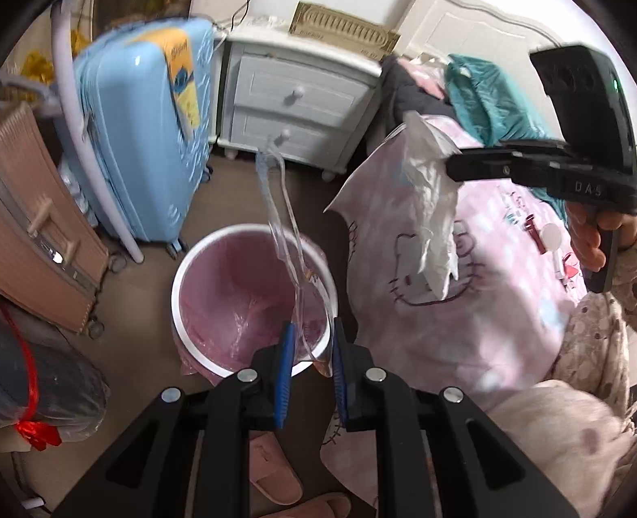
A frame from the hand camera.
<question>From the camera, how far is the white trash bin at [176, 281] (millimeters)? Just the number.</question>
<answer>336</answer>
<question>From the camera, how far is the tissue at [432, 208] (millimeters)? Just the number.</question>
<answer>141</answer>
<question>From the camera, how far is the light blue suitcase at [144, 139] (millimeters)? Just the number.</question>
<answer>297</answer>
<question>From the camera, how far is the point at [202, 258] (millimeters)? Just the number.</question>
<answer>387</answer>
